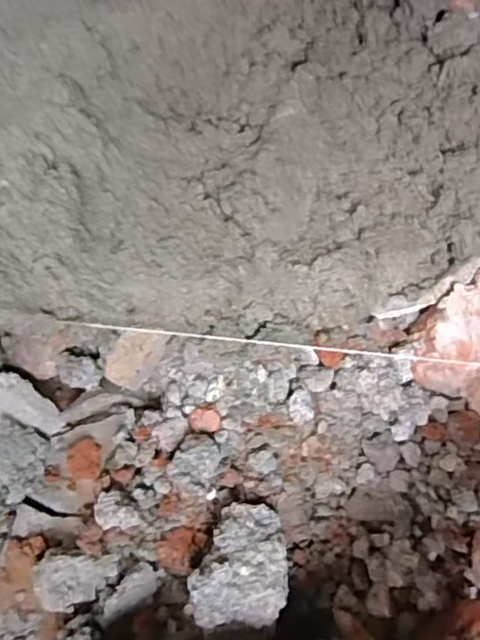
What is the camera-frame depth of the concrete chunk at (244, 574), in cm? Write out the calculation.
Opposite edges: (235, 503), (235, 628)
Actual span across the line of sight ≈ 6.6 cm
Span in the image = 628 − 503 = 125 px
Focal length ≈ 590 px
Distance = focal length × actual span ÷ span in the image = 590 × 6.6 ÷ 125 = 31.2 cm
